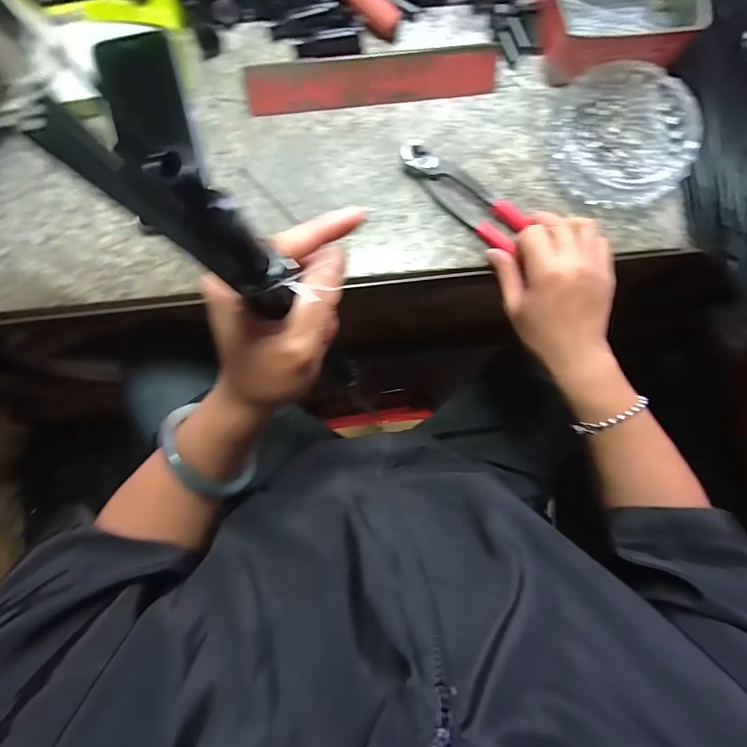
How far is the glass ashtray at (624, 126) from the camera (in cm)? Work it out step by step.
Edge pixels: (547, 134), (702, 134)
Physical size ≈ 13.9 cm
Size in pixels = 702 − 547 = 155 px
Focal length ≈ 390 px
Distance from the camera = focal length × physical size / size in pixels = 390 × 13.9 / 155 = 35.0 cm
